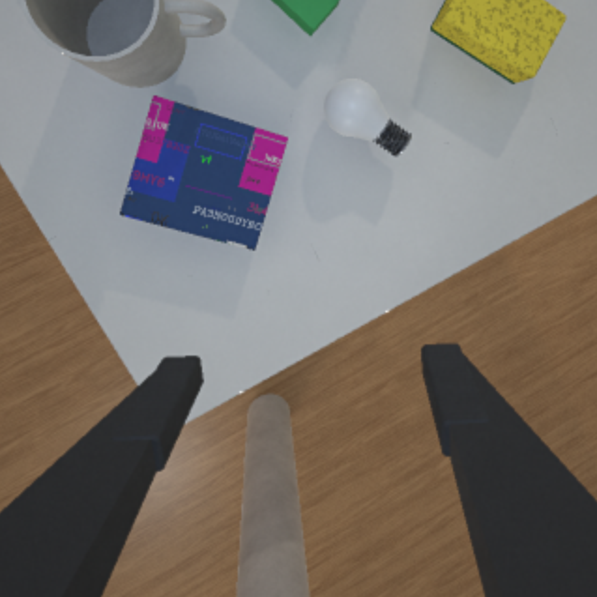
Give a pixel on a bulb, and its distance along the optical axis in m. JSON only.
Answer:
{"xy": [364, 116], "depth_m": 0.390}

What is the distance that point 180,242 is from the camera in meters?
0.46

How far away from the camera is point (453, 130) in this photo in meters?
0.44

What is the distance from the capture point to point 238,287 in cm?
46.9

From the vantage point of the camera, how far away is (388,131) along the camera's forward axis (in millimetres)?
405

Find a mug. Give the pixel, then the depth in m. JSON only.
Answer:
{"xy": [107, 6], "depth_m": 0.395}

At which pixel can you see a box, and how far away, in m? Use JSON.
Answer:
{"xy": [203, 174], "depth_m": 0.408}

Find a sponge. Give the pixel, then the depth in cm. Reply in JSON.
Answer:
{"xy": [498, 21], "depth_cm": 38.2}

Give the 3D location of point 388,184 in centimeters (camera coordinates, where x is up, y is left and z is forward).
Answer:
(10.8, -8.3, 45.3)

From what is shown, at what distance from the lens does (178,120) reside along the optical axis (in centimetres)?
39.5

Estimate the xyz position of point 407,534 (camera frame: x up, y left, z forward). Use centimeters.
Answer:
(-53.2, -26.0, 127.1)

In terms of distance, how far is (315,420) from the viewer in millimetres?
1177

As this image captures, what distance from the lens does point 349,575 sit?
1285 millimetres

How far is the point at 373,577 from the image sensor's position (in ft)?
4.24
